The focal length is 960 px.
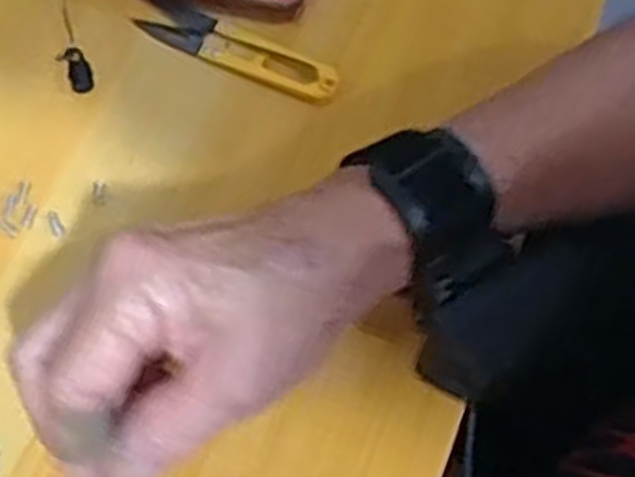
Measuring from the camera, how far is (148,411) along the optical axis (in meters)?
0.321

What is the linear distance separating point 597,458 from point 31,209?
0.897 ft

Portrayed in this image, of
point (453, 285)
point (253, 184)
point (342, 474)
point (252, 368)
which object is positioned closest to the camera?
point (252, 368)

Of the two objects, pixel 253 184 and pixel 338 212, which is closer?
pixel 338 212

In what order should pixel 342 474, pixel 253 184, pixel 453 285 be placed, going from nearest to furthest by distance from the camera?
pixel 453 285 → pixel 342 474 → pixel 253 184

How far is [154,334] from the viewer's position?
0.304m

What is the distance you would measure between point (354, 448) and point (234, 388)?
107 millimetres

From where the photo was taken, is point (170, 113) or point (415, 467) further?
point (170, 113)

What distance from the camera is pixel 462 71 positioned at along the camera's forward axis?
1.615 feet

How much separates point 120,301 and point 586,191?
17.9cm

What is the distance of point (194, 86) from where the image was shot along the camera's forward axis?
0.463m

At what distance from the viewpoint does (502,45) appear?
0.502 meters

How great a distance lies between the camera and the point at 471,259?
0.345 meters

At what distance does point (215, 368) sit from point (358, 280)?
2.23 inches

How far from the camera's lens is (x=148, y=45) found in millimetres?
469

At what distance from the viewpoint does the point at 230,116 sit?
1.500 ft

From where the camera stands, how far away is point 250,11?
47.5 cm

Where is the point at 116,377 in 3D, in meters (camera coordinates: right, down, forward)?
(-0.064, 0.044, 0.304)

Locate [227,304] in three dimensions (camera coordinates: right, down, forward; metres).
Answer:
(-0.029, 0.021, 0.306)

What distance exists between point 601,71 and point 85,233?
0.732 ft

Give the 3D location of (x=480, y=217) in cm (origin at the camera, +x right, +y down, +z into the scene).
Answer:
(5.7, -0.8, 34.4)

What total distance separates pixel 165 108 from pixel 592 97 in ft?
0.661

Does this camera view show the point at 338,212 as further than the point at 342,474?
No
